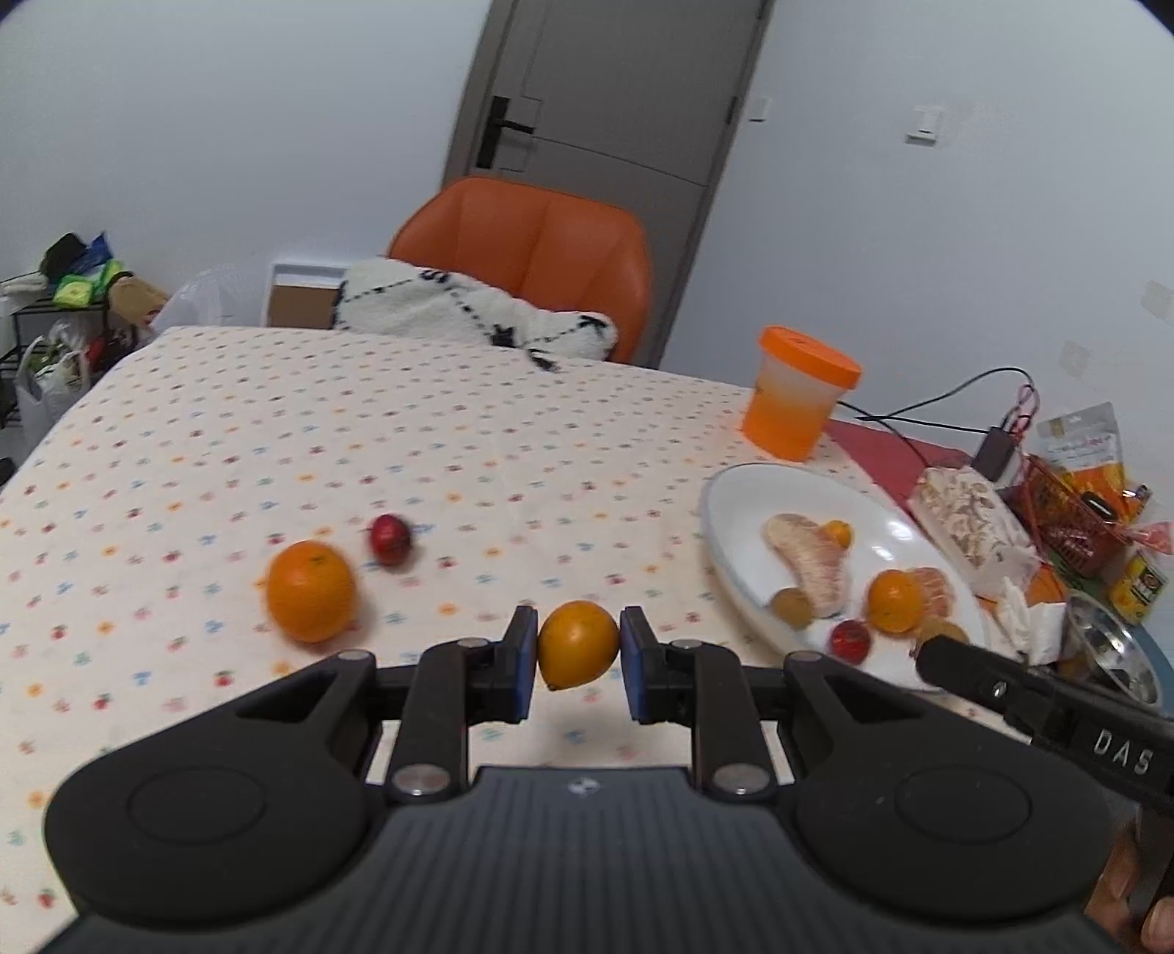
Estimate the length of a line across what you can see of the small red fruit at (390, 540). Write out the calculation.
True size ≈ 2.4 cm
Endpoints: (390, 514), (390, 566)
Size in the image = 566 - 514 = 52 px
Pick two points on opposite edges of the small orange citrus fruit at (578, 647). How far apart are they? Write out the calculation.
True size ≈ 2.2 cm
Endpoints: (568, 602), (586, 683)
Size in the image = √((586 - 568)² + (683 - 602)²) = 83 px
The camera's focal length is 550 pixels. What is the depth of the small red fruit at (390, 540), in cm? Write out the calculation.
Depth = focal length × true size / size in the image = 550 × 2.4 / 52 = 25.4 cm
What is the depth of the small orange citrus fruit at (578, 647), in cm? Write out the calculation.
Depth = focal length × true size / size in the image = 550 × 2.2 / 83 = 14.6 cm
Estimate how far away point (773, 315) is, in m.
1.38
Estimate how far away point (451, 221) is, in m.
0.87
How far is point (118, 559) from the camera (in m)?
0.19
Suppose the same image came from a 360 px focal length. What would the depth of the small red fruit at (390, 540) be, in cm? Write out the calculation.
Depth = focal length × true size / size in the image = 360 × 2.4 / 52 = 16.6 cm
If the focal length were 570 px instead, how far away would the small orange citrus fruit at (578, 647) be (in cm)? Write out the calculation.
Depth = focal length × true size / size in the image = 570 × 2.2 / 83 = 15.1 cm
